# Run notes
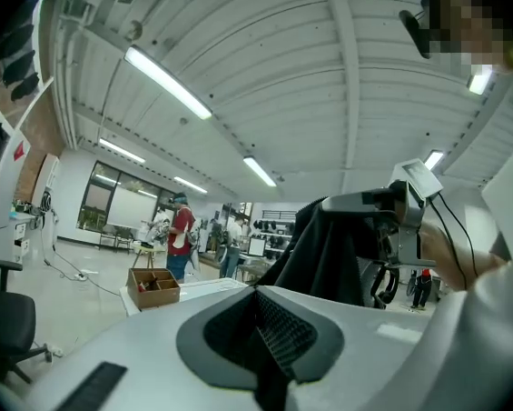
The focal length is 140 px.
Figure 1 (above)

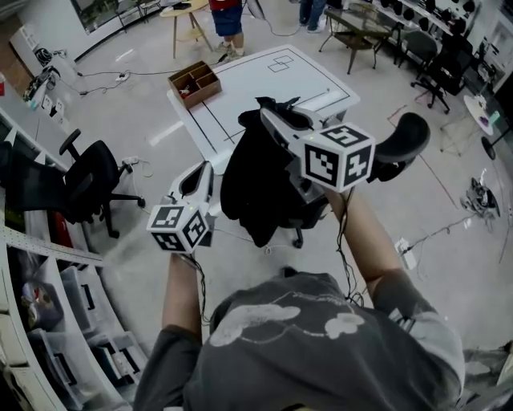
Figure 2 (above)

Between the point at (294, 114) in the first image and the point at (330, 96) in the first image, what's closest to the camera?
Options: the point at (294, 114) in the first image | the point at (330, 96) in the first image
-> the point at (330, 96) in the first image
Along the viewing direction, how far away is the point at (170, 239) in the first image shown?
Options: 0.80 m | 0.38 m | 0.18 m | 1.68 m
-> 1.68 m
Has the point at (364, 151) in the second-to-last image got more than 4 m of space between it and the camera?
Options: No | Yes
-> No
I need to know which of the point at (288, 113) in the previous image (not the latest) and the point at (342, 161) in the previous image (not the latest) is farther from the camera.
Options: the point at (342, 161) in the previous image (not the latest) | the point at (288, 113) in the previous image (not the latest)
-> the point at (342, 161) in the previous image (not the latest)
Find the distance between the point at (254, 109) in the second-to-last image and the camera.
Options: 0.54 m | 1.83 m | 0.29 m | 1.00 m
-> 1.83 m
